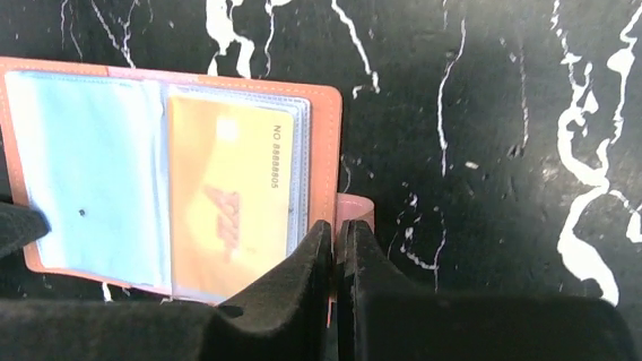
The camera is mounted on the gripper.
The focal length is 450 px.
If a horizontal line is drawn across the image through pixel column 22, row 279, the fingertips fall above it.
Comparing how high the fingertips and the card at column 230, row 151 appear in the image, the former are lower.
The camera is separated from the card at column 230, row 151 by 175 millimeters.
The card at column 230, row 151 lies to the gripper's left.
